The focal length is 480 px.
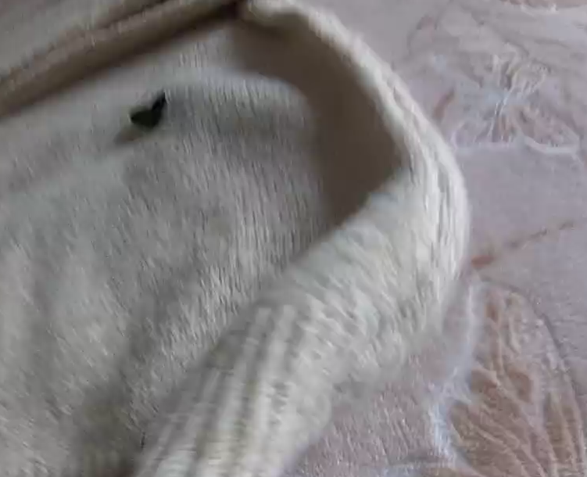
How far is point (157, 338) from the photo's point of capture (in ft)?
0.485

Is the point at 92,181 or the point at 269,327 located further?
the point at 92,181

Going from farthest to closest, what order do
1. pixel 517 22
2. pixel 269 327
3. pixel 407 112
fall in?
pixel 517 22 > pixel 407 112 > pixel 269 327

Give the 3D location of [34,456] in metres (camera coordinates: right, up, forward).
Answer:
(-0.084, -0.071, 0.131)

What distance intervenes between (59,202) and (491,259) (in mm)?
179

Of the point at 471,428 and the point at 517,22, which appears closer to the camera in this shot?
the point at 471,428

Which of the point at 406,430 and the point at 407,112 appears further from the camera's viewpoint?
the point at 407,112

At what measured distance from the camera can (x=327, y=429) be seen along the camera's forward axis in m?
0.121

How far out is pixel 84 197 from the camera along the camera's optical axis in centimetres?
19.8

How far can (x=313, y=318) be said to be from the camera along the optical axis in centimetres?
11.0

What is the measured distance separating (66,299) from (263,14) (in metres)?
0.175

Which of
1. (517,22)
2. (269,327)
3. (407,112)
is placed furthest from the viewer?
(517,22)

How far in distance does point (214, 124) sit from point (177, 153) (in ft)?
0.066

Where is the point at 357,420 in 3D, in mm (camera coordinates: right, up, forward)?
(19, -47, 123)

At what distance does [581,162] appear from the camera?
164mm

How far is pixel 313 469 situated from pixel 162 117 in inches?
6.51

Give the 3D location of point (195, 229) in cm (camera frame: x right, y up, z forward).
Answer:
(-3.5, 0.3, 17.1)

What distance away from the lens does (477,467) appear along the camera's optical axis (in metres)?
0.111

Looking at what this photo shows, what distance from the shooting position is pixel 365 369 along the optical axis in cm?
11.7

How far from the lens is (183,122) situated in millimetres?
207

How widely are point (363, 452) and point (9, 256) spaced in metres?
0.171

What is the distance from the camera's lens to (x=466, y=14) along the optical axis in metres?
0.242

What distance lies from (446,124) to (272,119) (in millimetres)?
70
